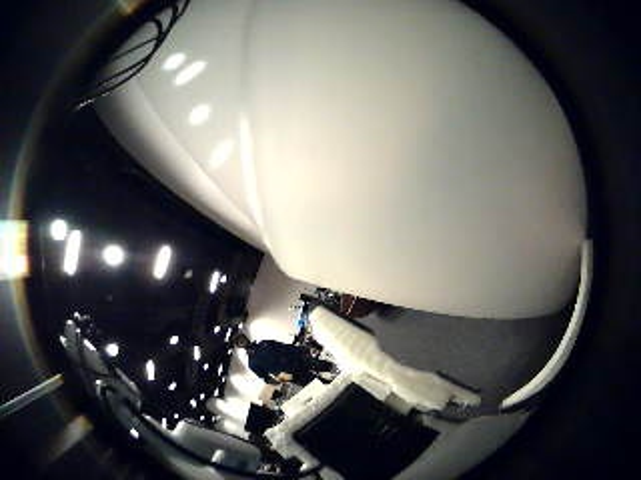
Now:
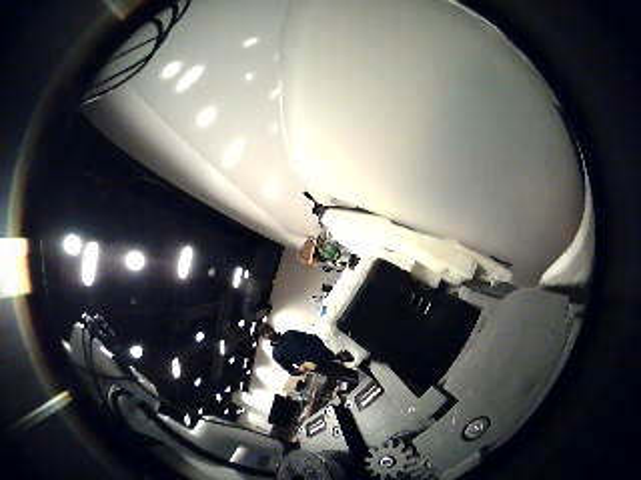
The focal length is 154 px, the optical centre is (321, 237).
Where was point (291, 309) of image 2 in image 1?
[268, 317]
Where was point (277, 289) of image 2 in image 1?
[254, 296]
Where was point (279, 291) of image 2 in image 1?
[256, 298]
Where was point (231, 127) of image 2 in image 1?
[222, 129]
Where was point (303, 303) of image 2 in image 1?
[281, 311]
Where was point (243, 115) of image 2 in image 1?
[235, 119]
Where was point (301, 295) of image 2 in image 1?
[279, 303]
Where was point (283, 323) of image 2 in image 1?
[259, 331]
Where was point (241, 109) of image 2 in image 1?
[234, 113]
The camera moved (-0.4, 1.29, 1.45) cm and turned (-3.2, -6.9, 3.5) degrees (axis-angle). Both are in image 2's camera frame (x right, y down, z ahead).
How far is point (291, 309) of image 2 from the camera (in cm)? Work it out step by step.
Same point in image 1: (268, 317)
Lens distortion: too large to triangulate
Depth by eye ≈ 582.3 cm
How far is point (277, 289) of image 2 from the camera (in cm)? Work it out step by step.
Same point in image 1: (254, 296)
Lens distortion: small
Without the rotation = (254, 296) rotated by (3.2, 6.9, -3.5) degrees = (279, 287)
Shift in x = 279 − 277 = 2 px, too small to triangulate
Depth by eye ≈ 619.7 cm
